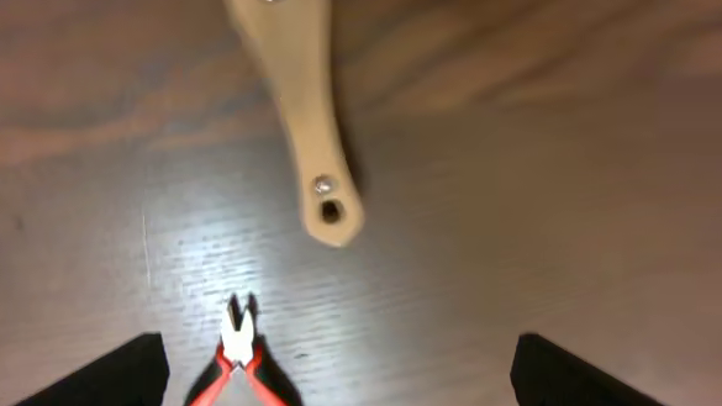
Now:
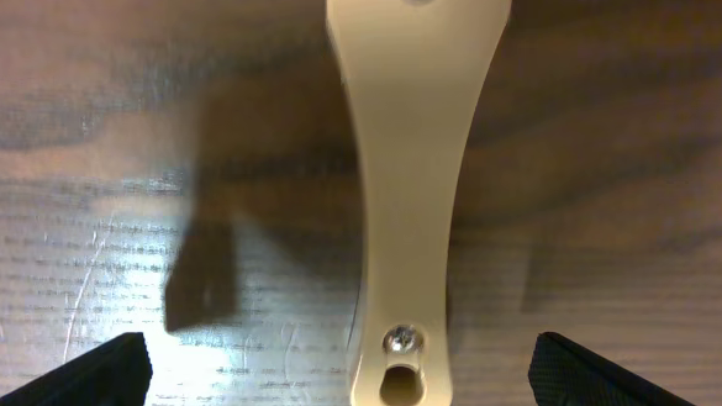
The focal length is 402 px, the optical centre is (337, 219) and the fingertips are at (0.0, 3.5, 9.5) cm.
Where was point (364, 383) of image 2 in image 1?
[310, 213]
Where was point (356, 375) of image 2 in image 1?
[304, 211]
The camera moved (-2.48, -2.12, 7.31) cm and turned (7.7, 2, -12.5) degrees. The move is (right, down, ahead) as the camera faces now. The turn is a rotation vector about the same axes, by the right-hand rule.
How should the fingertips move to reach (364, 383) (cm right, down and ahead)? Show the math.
In image 1: (310, 213)
Lens distortion: small
Without the rotation = (310, 213) rotated by (-7.7, -2, 12.5) degrees = (292, 260)
Parallax in y = 260 - 383 = -123 px
Pixels from centre = 260 - 219 = 41 px
Depth = (focal length * move down - pixels from centre * move ahead) / parallax = (402 * (-2.12) - 41 * 7.31) / (-123) = (-852.24 - 299.71) / (-123) = -1151.95 / (-123) = 9.4 cm
Right of the camera = (x - centre x) * depth / focal length = (364 - 337) * 9.4 / 402 = 0.6 cm
Down from the camera = (y - centre y) * depth / focal length = (383 - 219) * 9.4 / 402 = 3.8 cm
Offset = (right, down, depth) - fingertips = (0.6, 3.8, 9.4) - (0.0, 3.5, 9.5) = (0.6, 0.3, -0.1) cm
If I closed now, would that point be between the fingertips? yes
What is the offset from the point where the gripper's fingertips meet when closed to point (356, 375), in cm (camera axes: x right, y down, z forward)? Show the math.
In image 1: (304, 211)
Lens distortion: small
Without the rotation = (304, 211) rotated by (-7.7, -2, 12.5) degrees = (286, 256)
Parallax in y = 256 - 375 = -119 px
Pixels from centre = 256 - 219 = 37 px
Depth = (focal length * move down - pixels from centre * move ahead) / parallax = (402 * (-2.12) - 37 * 7.31) / (-119) = (-852.24 - 270.47) / (-119) = -1122.71 / (-119) = 9.4 cm
Right of the camera = (x - centre x) * depth / focal length = (356 - 337) * 9.4 / 402 = 0.4 cm
Down from the camera = (y - centre y) * depth / focal length = (375 - 219) * 9.4 / 402 = 3.6 cm
Offset = (right, down, depth) - fingertips = (0.4, 3.6, 9.4) - (0.0, 3.5, 9.5) = (0.4, 0.1, -0.1) cm
If I closed now, would that point be between the fingertips? yes
